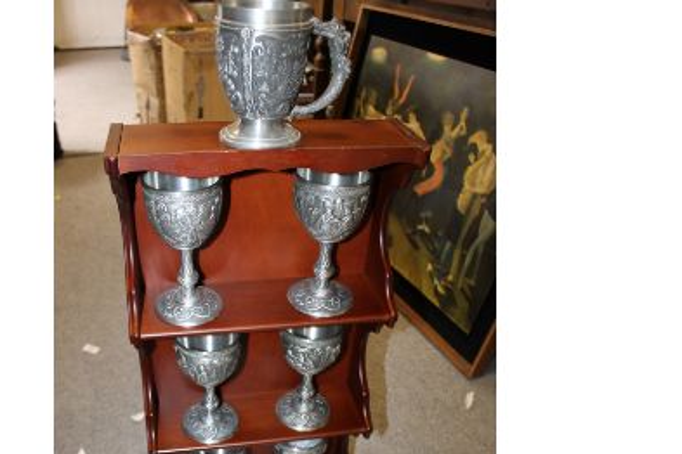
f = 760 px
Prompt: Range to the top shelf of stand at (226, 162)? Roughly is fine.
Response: Roughly 0.73 meters.

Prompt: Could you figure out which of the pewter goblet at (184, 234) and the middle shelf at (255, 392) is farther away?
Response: The middle shelf.

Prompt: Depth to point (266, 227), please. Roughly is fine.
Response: Roughly 0.87 meters.

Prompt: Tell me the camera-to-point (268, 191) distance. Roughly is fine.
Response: Roughly 0.85 meters.

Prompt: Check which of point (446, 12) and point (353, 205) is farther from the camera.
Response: Point (446, 12).

